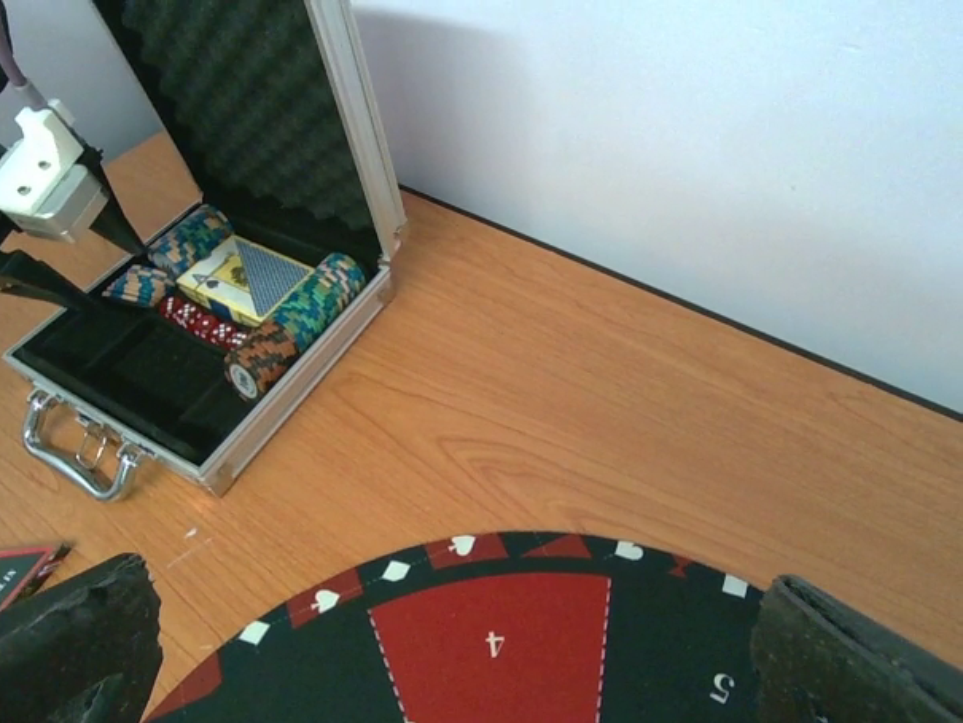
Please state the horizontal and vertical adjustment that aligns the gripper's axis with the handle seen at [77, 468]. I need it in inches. left by 10.1 inches and down by 6.7 inches
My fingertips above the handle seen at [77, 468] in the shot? no
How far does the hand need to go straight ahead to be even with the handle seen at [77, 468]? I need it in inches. 10.4 inches
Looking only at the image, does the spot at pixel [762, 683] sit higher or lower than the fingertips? lower
